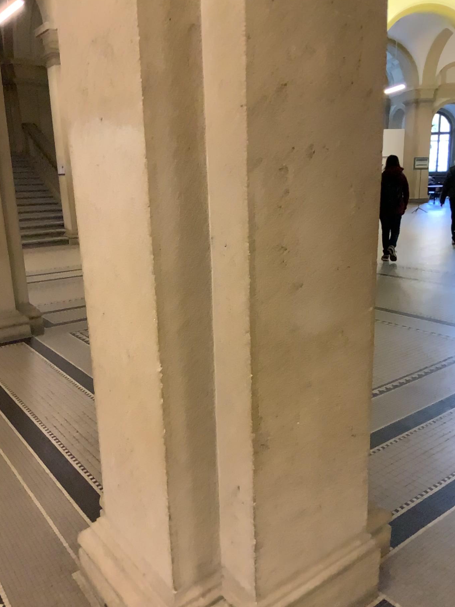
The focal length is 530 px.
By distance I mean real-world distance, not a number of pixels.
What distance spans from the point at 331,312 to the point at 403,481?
150 cm

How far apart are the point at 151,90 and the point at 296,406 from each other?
970 mm

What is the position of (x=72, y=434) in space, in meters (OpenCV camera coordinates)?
(-0.96, 0.81, 3.27)

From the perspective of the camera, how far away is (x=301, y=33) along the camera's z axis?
4.42 feet

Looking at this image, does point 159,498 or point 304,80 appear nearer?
point 304,80

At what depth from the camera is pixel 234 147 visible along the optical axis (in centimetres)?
134

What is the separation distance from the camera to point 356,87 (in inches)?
59.3

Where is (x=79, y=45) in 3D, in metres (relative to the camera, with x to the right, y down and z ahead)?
(-0.44, -0.77, 1.58)

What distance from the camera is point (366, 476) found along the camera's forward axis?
274cm

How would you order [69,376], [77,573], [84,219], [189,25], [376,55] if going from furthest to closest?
[69,376], [77,573], [84,219], [376,55], [189,25]

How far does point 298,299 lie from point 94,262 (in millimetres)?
710

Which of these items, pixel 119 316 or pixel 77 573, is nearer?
pixel 119 316

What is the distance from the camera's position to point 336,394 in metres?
1.71

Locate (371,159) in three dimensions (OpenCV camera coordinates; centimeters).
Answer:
(44, -44, 161)

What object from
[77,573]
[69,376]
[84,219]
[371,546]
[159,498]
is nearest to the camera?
[159,498]

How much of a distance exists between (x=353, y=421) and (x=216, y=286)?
70 centimetres

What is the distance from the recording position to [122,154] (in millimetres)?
1464

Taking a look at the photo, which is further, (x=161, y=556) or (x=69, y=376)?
(x=69, y=376)

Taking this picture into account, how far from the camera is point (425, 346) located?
4604 millimetres

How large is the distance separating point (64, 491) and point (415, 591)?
1.70m

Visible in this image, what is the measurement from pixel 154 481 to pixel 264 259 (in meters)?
0.78

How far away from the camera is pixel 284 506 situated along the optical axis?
1634mm

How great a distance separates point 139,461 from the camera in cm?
173
